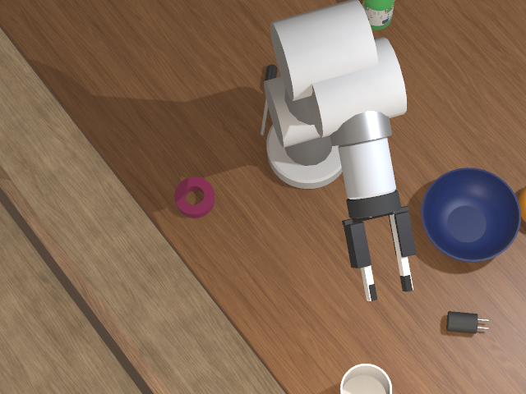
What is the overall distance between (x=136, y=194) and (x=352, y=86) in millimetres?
585

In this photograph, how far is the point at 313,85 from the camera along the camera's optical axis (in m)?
1.52

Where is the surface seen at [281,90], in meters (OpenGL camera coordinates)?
(0.027, 0.156, -1.789)

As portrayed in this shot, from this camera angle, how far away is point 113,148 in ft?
6.64

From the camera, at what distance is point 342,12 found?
152.1cm

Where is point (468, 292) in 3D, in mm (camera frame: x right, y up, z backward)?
(325, -151, -1927)

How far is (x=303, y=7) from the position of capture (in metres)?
2.10

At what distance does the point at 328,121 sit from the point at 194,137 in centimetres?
53.1

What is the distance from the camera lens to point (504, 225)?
1944 mm

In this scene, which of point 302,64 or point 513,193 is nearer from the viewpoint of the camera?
point 302,64

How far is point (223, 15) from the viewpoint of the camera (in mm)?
2103

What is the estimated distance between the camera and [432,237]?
192.9cm

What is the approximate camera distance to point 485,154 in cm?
200.5

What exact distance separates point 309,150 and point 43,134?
44.63 inches

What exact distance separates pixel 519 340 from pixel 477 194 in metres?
0.24

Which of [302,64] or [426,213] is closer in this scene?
[302,64]

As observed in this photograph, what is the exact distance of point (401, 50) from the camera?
207.2cm

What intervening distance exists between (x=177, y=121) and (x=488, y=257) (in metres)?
0.56

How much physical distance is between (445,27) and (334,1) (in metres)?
0.20

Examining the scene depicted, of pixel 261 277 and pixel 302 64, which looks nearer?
pixel 302 64

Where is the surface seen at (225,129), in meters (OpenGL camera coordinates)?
(-0.062, 0.113, -2.031)
